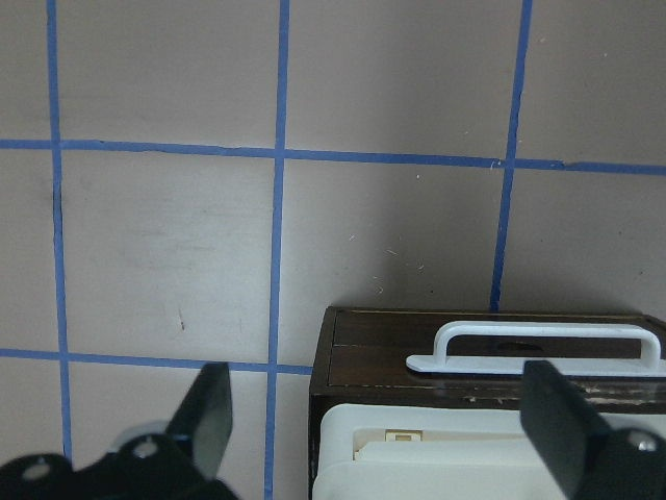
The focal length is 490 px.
Is the camera closer to the surface at [381, 420] than to the surface at [98, 72]? -> yes
What's the distance from my viewpoint to the surface at [567, 296]? A rough figure will do. -> about 0.52m
How far is the surface at [467, 32] from where the picture was taken? A rough figure will do. -> about 0.49m
Tell me if the surface at [104, 317] is nearer to the camera than 1.2m. -> yes
Under 0.39m from the camera, the surface at [453, 221]? -> no
What distance is the surface at [212, 148] from the camera at? A rough figure will do. -> about 0.51m
